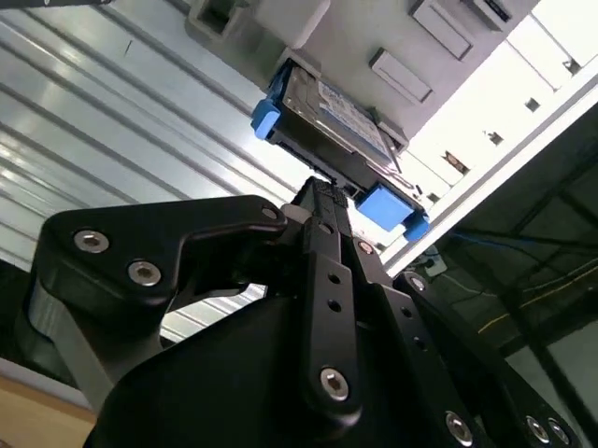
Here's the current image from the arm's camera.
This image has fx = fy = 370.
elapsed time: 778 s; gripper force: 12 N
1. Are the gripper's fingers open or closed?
closed or nearly closed
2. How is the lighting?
It is uneven, with bright, washed-out areas at the upper right and dark shadows at the lower right.
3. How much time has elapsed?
778 s
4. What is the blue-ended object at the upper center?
a hard drive
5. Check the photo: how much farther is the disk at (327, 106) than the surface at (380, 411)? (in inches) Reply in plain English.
The disk at (327, 106) is more remote from the camera than the surface at (380, 411) by 6.5 inches.
